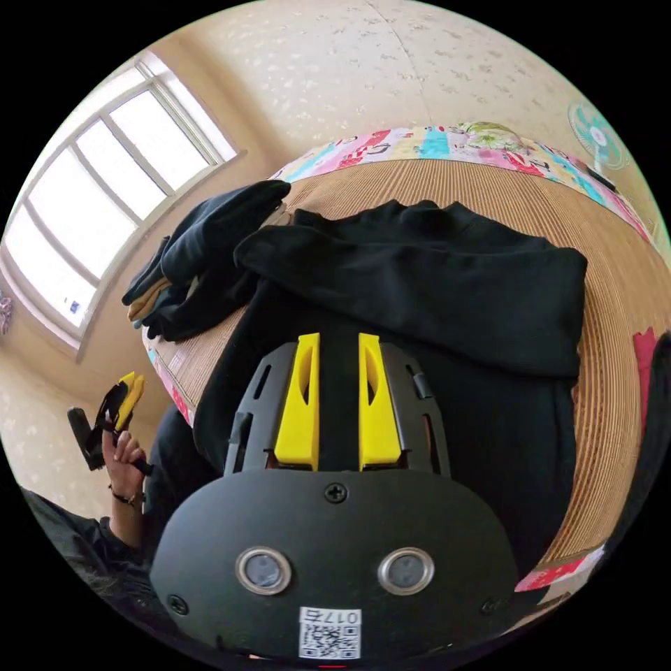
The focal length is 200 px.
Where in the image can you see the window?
(105,182)

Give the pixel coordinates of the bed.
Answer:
(433, 143)

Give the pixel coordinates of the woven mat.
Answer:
(615, 300)

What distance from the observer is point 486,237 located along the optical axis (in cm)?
21.1

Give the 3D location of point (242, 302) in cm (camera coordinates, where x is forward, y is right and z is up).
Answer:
(34.0, -17.7, 7.2)

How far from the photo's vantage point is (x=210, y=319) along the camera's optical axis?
354 mm

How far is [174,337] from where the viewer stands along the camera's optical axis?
0.392 m

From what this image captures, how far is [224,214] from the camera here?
283 millimetres

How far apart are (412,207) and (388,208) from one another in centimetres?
4.4

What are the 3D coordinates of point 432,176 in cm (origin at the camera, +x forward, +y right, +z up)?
(34.7, 23.5, 40.4)

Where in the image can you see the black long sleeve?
(447,307)

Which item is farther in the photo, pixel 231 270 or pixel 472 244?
pixel 231 270

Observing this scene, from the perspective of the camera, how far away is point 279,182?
400 millimetres

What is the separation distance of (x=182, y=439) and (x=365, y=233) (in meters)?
0.505

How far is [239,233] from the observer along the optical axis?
319mm

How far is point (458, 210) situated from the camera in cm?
24.7

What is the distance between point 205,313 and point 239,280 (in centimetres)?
10.8

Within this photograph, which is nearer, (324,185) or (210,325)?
(210,325)

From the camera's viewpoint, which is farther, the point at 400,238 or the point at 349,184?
the point at 349,184

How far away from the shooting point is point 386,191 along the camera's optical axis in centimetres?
36.5

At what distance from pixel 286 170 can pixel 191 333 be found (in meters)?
1.057
